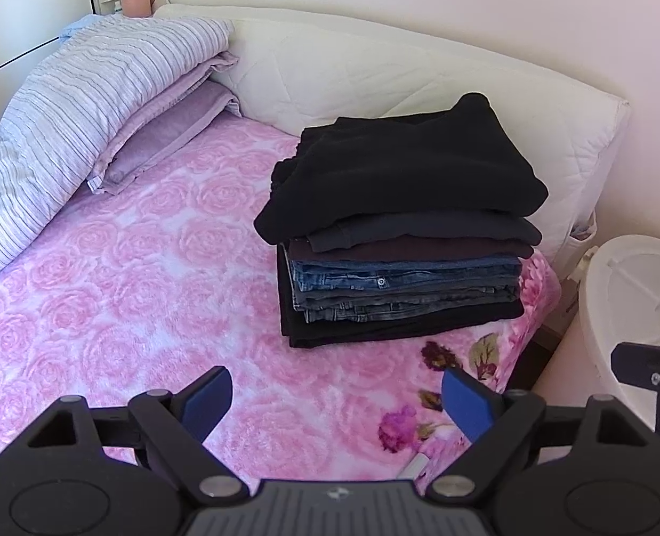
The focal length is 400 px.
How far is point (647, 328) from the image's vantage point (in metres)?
0.48

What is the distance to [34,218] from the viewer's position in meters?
0.63

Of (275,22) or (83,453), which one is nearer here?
(83,453)

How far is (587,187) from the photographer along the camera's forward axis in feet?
1.95

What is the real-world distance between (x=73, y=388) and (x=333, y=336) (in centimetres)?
38.5

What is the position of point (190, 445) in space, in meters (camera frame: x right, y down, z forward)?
(-0.029, 0.036, 0.073)

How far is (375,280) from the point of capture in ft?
1.56

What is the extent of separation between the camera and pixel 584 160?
21.45 inches

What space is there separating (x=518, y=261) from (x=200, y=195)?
580 millimetres

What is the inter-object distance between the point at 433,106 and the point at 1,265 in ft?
2.88

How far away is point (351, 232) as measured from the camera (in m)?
0.43

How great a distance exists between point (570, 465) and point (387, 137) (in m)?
0.48

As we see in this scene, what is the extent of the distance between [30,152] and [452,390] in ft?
2.99

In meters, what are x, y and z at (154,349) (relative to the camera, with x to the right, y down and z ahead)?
(-0.248, 0.113, 0.516)

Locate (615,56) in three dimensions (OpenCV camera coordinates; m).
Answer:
(0.515, -0.393, 0.511)

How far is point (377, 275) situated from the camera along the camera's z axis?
0.47 metres

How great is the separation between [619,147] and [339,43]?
595 mm

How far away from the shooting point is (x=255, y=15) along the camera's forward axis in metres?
0.84

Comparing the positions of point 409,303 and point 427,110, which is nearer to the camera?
point 409,303

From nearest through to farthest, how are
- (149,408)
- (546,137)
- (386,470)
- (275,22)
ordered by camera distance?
(149,408)
(386,470)
(546,137)
(275,22)

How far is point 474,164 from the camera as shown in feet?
1.43

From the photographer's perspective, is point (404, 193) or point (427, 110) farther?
point (427, 110)

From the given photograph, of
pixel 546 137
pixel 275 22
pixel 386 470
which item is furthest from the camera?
pixel 275 22
